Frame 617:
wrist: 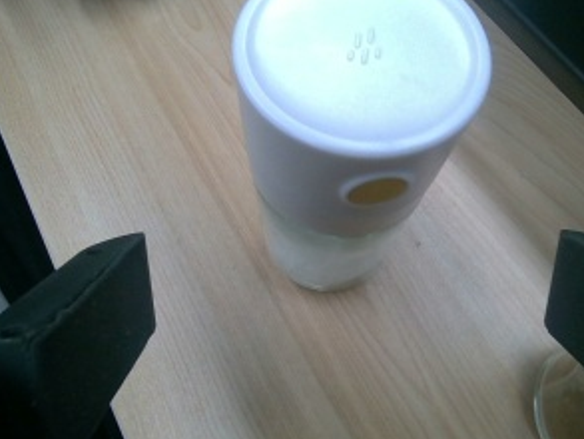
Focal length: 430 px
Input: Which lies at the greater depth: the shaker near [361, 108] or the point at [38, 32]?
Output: point at [38, 32]
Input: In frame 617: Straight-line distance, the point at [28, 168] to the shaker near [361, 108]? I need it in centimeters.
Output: 22.8
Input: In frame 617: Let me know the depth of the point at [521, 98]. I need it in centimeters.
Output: 28.4
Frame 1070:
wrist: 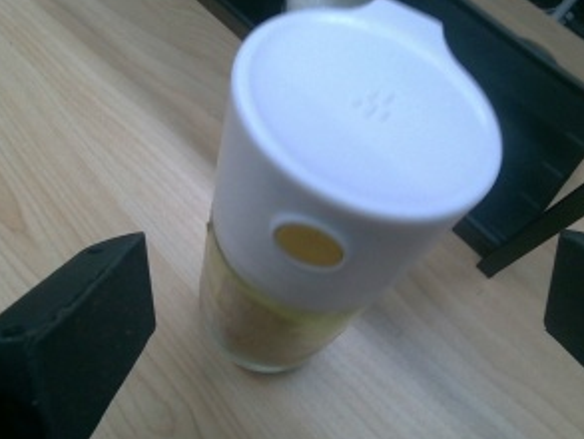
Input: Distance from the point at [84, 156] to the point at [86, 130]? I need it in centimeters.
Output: 1.7
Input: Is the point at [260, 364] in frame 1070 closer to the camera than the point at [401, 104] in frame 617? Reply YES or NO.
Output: NO
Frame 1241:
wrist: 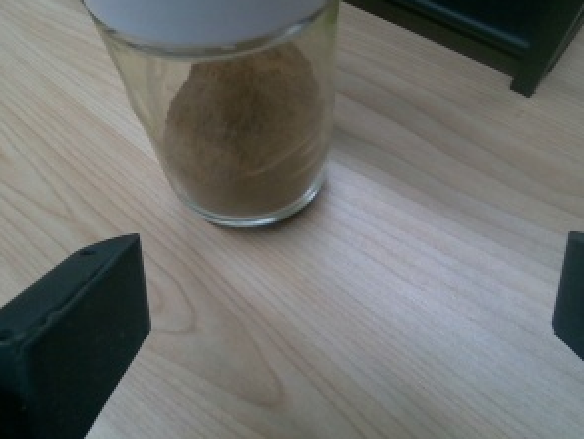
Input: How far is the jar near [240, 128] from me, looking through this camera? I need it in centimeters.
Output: 8.9
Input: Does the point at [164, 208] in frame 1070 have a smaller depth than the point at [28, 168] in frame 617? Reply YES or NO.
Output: YES
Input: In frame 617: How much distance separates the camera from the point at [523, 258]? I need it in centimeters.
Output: 24.2
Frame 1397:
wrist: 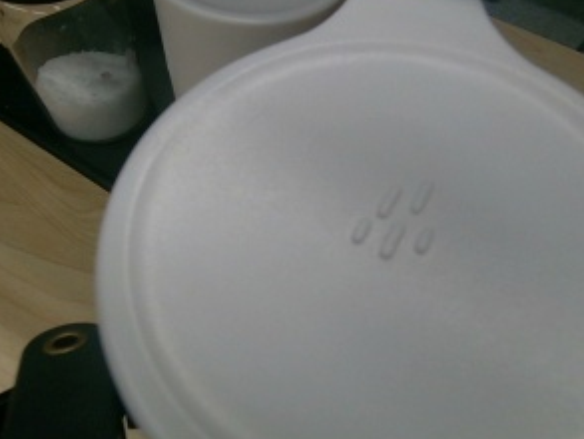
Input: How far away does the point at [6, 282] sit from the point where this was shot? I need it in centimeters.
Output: 23.0
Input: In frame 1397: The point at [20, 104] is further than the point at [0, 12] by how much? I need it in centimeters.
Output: 5.5
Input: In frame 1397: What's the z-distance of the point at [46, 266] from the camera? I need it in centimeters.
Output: 23.5
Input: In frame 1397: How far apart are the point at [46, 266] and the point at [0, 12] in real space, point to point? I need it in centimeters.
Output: 13.3
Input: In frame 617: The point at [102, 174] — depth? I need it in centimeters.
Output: 25.9
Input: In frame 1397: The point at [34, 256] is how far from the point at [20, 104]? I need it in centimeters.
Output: 10.8
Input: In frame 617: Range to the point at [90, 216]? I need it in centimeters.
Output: 24.8
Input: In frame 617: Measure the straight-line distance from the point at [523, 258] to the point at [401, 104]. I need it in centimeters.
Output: 17.8
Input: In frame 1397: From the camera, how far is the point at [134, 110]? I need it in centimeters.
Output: 26.6
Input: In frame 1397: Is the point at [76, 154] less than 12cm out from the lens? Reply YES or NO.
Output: NO
